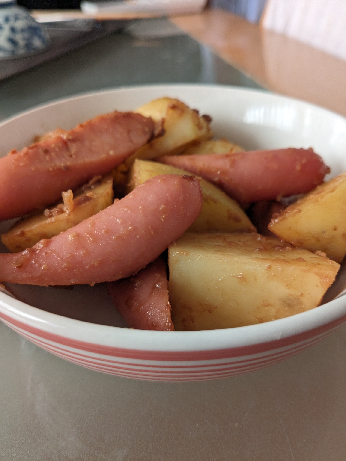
State how much farther from the camera the sliced sausage piece at (257,171) is than the potato chunk at (241,280). Round it. About 3 cm
Depth of the surface at (286,307) from the viewer? Round it. About 12 cm
Tell me how far into the scene the surface at (97,201) sits, measured from the camera. Round it. About 14 cm
Which is at a greater distance from the camera, the surface at (269,162) or the surface at (64,257)? The surface at (269,162)
I want to know how far the sliced sausage piece at (257,171) is from the potato chunk at (241,280). Round it. About 4 cm
If I drew a straight line from the surface at (269,162) to the surface at (286,307), how long would it be? Round it. About 5 cm
The surface at (97,201) from the surface at (64,257), distance? Round it. About 2 cm
